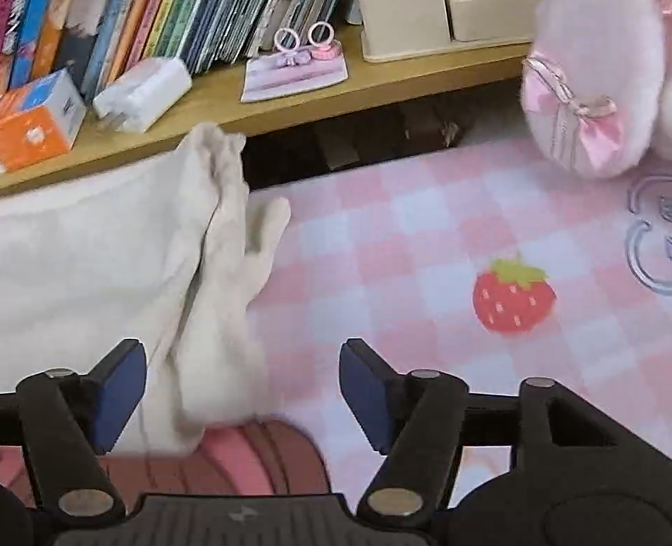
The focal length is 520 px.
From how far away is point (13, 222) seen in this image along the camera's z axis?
263 millimetres

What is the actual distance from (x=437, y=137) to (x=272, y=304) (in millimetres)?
149

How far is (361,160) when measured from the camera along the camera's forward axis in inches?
12.53

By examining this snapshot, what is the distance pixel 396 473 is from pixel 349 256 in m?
0.193

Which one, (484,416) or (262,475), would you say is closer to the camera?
(484,416)

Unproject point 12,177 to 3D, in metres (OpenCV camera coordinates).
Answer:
(-0.219, -0.063, 0.306)

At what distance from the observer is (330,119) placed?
0.313m

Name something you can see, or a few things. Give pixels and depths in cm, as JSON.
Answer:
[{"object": "cream garment", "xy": [60, 271], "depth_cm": 23.5}]

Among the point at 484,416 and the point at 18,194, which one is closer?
the point at 484,416

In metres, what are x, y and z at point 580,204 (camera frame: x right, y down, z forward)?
(0.127, -0.032, 0.249)

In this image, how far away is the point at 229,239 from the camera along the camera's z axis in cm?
21.6

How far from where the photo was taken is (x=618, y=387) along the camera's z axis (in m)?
0.185

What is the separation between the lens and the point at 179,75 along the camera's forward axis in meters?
0.309

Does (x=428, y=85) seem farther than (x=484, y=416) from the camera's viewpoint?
Yes

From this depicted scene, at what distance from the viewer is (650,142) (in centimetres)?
23.2

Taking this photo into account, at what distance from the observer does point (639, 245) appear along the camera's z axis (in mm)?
224

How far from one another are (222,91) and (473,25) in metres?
0.164

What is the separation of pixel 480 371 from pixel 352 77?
18.4 centimetres
